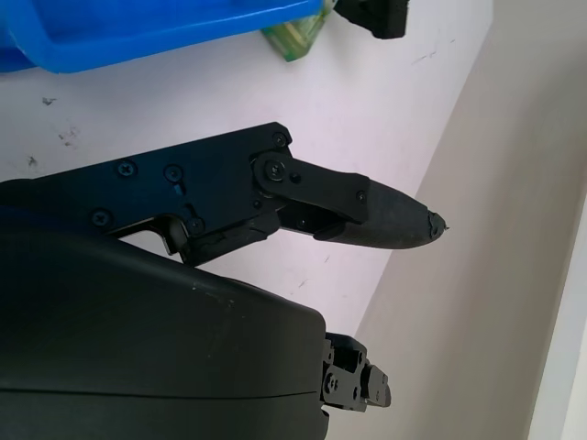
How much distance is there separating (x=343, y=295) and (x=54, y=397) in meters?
0.453

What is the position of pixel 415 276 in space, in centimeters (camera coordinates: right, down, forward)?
(18.4, 9.0, 58.3)

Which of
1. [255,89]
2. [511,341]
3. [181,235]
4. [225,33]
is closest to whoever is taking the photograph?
[181,235]

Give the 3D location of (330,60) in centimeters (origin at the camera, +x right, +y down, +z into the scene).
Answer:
(2.8, -15.5, 34.6)

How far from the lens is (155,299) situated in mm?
59

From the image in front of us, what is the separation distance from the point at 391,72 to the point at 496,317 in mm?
388

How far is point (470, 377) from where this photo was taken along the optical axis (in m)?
0.518

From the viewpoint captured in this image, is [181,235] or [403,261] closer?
[181,235]

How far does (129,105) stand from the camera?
207 millimetres

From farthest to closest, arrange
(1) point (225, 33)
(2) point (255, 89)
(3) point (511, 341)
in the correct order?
1. (3) point (511, 341)
2. (2) point (255, 89)
3. (1) point (225, 33)

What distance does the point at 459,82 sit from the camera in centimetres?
65.1

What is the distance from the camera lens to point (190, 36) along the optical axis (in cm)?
17.5

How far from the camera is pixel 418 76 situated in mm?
506

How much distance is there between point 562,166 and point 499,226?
0.154m

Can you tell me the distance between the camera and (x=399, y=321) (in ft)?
1.851

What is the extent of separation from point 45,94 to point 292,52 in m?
0.174

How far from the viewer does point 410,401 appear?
1.714 feet

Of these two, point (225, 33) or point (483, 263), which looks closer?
point (225, 33)

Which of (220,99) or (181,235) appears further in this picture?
(220,99)

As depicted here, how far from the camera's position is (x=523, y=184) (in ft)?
1.975

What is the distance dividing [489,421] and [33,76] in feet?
2.005

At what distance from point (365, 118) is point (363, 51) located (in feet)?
0.235

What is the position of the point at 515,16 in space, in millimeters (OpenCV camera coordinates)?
(436, -415, 725)
